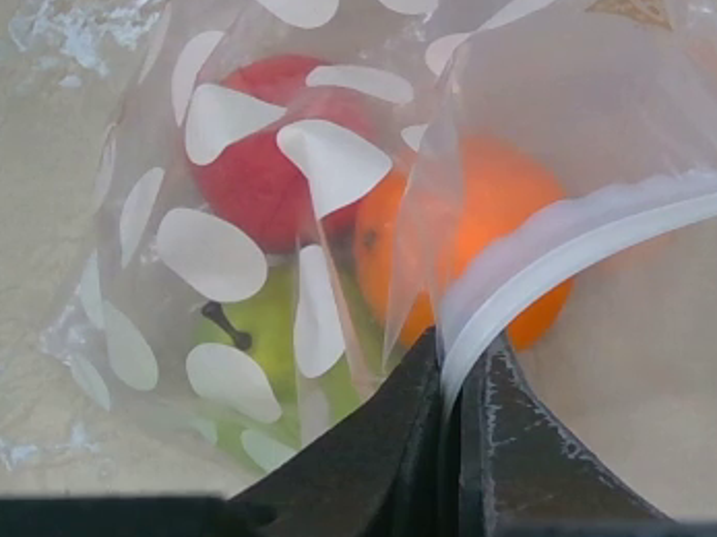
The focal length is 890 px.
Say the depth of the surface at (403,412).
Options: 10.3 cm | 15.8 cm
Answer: 10.3 cm
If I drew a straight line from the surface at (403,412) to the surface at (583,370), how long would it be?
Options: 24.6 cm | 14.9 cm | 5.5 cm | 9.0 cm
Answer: 24.6 cm
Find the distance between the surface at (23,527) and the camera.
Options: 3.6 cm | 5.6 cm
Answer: 3.6 cm
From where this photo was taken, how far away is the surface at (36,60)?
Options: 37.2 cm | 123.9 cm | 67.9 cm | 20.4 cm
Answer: 37.2 cm
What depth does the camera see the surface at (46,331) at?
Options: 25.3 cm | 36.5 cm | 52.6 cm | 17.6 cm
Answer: 36.5 cm
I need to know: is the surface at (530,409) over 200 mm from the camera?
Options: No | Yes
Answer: No
